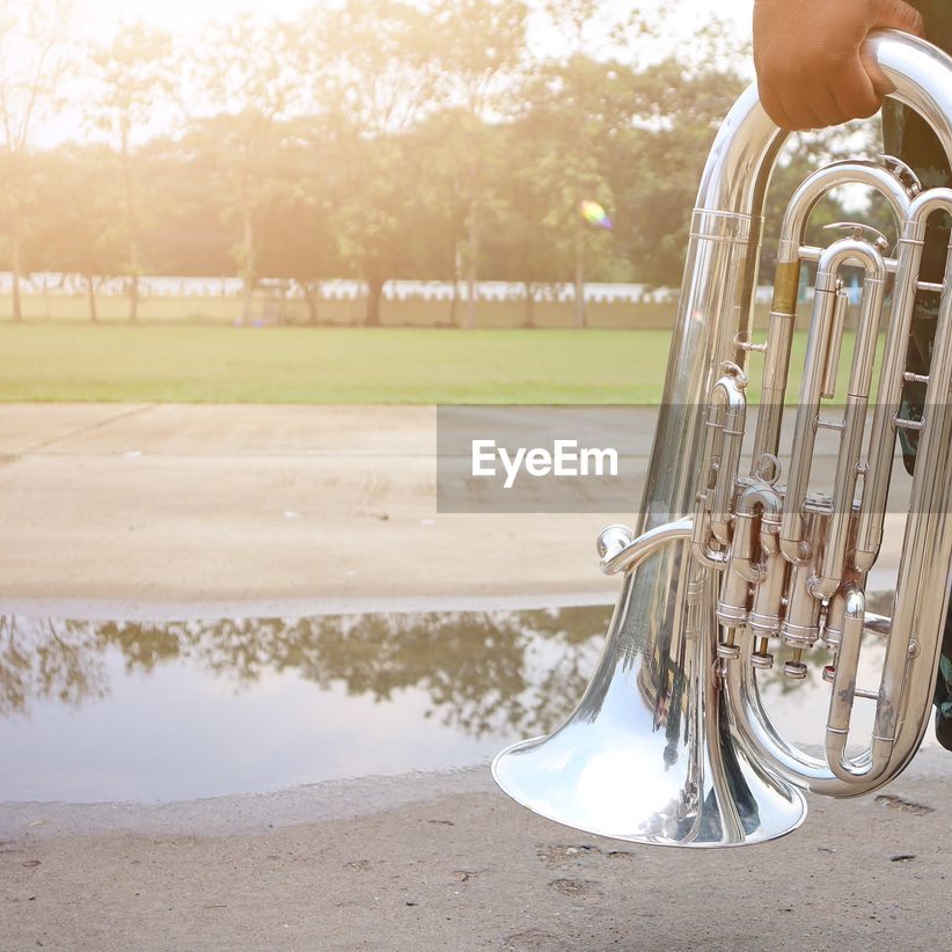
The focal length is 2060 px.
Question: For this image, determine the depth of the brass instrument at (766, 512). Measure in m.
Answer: About 1.61 metres.

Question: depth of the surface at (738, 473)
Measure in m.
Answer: About 1.66 metres.

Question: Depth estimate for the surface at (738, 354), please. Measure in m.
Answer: About 1.74 metres.

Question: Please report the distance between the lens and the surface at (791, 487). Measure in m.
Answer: About 1.60 metres.

